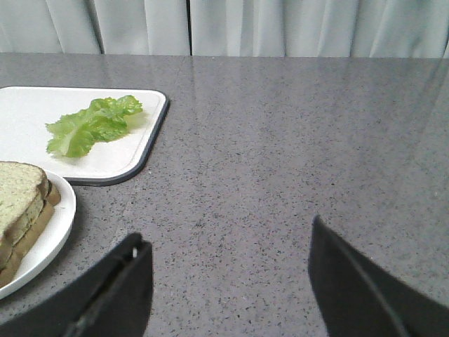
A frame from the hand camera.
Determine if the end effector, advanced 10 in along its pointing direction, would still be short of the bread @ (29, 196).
nope
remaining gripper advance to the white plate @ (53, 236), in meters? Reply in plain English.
The remaining forward travel before the fingers are even with the white plate @ (53, 236) is 0.196 m.
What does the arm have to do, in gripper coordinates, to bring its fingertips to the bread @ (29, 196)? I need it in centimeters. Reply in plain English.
The TCP reaches the bread @ (29, 196) after a tool-frame translation of 19.3 cm to the left, 8.1 cm down and 20.6 cm forward.
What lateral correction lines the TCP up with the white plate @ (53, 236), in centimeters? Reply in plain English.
The lateral move that lines the hand up with the white plate @ (53, 236) is 17.1 cm to the left.
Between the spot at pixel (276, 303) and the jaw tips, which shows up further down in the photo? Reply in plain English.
In the photo, the spot at pixel (276, 303) appears further down.
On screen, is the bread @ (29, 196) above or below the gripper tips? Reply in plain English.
The bread @ (29, 196) appears above the gripper tips in the camera image.
